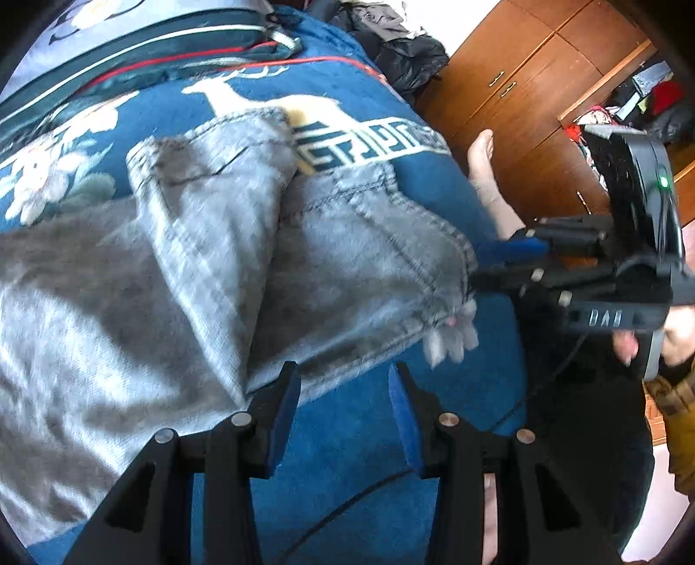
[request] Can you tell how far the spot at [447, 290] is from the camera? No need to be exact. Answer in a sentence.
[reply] The estimated depth of the spot at [447, 290] from the camera is 7 inches.
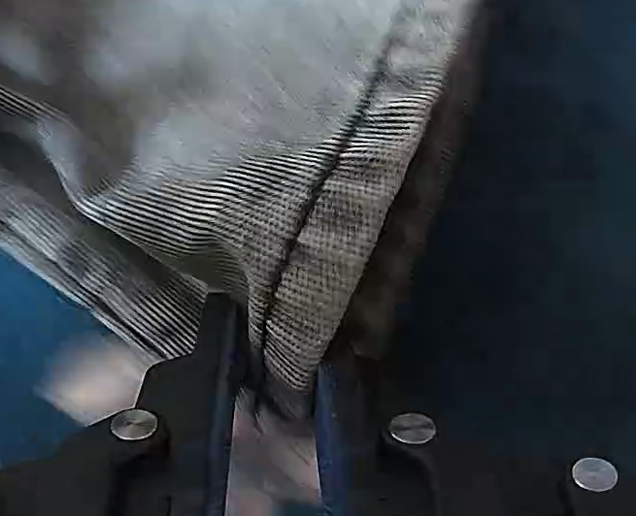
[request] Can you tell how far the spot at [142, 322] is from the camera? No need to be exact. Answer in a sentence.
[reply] The estimated depth of the spot at [142, 322] from the camera is 5 inches.
